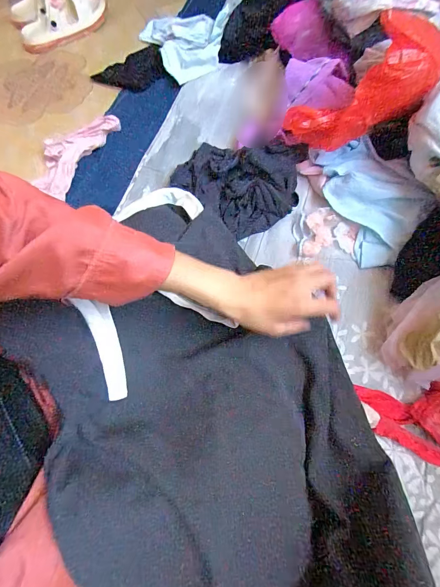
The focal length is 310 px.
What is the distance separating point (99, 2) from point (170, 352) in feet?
3.74

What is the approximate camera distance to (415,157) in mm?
498

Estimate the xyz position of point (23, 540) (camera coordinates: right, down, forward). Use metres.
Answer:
(-0.188, 0.236, 0.314)

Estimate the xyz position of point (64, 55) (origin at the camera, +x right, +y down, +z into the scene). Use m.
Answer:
(-0.465, -0.713, 0.911)

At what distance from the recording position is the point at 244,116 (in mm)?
716

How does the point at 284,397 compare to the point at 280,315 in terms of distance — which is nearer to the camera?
the point at 280,315

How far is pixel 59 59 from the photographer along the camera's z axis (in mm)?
914

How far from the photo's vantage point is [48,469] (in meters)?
0.34

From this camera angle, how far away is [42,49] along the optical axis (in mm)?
943

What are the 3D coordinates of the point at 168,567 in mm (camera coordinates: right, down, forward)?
(-51, 271, 322)

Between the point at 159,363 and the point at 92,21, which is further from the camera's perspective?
the point at 92,21

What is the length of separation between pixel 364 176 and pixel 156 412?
53.8 cm

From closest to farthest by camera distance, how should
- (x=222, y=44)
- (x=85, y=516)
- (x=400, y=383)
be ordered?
1. (x=85, y=516)
2. (x=400, y=383)
3. (x=222, y=44)

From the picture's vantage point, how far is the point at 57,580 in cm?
30.9

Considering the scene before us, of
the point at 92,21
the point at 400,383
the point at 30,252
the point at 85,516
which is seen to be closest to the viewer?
the point at 30,252

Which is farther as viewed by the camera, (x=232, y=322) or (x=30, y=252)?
(x=232, y=322)

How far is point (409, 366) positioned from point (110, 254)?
43.5 cm

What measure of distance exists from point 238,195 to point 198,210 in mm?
114

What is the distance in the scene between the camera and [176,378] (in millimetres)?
412

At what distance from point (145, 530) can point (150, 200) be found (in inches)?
17.63

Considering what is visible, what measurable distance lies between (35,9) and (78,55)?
292 mm

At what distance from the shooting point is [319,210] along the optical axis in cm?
58.1

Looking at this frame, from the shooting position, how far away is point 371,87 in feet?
1.49
